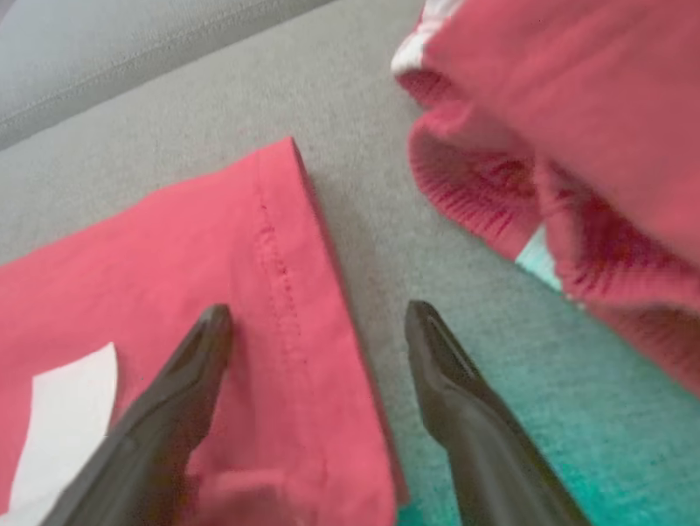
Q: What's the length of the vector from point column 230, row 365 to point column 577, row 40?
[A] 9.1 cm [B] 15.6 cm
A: [A]
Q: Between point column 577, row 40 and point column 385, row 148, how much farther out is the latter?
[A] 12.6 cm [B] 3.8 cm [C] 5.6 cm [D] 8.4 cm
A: [D]
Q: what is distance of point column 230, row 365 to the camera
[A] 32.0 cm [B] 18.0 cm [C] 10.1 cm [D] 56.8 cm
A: [C]
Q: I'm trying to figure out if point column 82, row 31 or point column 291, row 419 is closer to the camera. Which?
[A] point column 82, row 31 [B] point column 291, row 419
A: [B]
